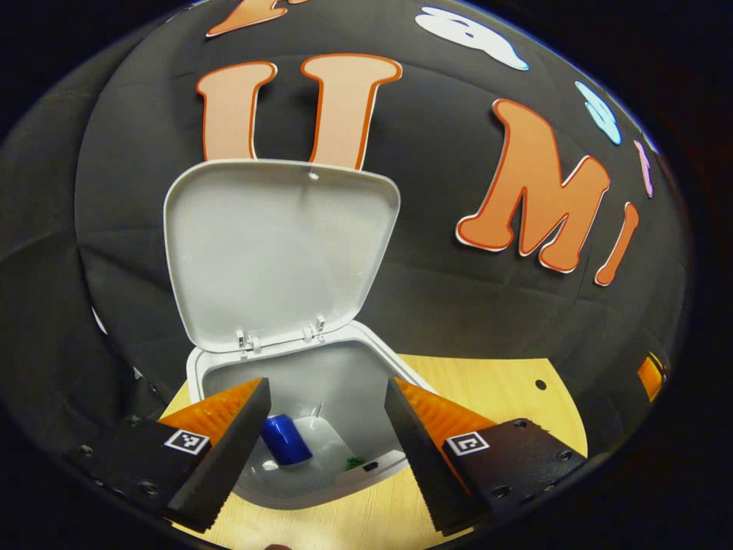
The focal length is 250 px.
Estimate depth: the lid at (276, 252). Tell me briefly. The camera sees the lid at (276, 252) at a depth of 0.201 meters.
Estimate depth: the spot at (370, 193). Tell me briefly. The camera sees the spot at (370, 193) at a depth of 0.219 meters.
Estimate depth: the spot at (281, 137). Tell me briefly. The camera sees the spot at (281, 137) at a depth of 0.304 meters.
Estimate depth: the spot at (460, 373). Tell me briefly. The camera sees the spot at (460, 373) at a depth of 0.589 meters.
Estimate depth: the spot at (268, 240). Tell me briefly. The camera sees the spot at (268, 240) at a depth of 0.189 meters.
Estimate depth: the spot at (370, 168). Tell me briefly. The camera sees the spot at (370, 168) at a depth of 0.330 meters.
